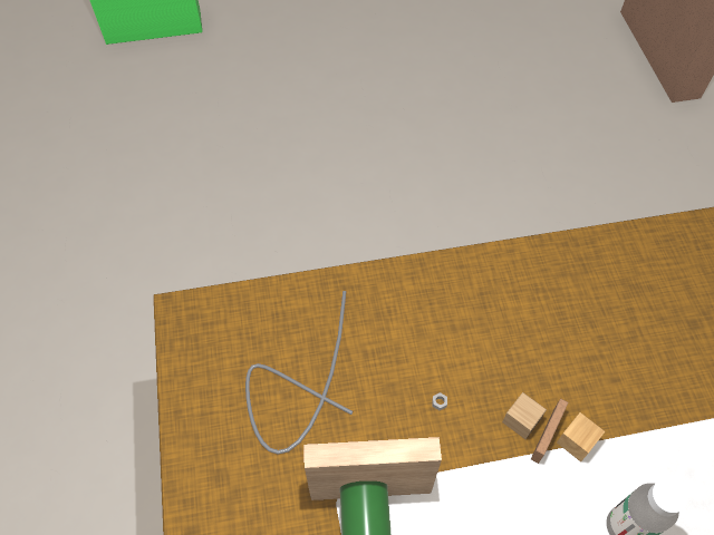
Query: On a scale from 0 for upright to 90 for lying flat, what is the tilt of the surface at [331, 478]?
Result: Approx. 0 degrees.
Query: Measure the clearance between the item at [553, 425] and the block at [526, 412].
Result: Approx. 0.8 cm.
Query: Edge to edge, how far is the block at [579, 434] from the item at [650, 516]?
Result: Approx. 5.6 cm.
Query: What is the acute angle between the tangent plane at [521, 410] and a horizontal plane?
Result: Approx. 0 degrees.
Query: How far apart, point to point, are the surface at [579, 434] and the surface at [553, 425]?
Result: Approx. 2.8 cm.
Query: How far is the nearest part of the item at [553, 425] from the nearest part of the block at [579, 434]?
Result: Approx. 0.8 cm.
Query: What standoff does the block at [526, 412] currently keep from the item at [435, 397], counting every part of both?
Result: Approx. 6.3 cm.
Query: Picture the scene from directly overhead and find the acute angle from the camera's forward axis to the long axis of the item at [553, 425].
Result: Approx. 31 degrees.
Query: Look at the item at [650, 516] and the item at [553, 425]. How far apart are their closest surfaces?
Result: Approx. 8.5 cm.
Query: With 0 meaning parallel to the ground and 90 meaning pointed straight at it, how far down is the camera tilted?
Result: Approx. 58 degrees.
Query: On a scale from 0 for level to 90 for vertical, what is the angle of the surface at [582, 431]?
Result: Approx. 0 degrees.
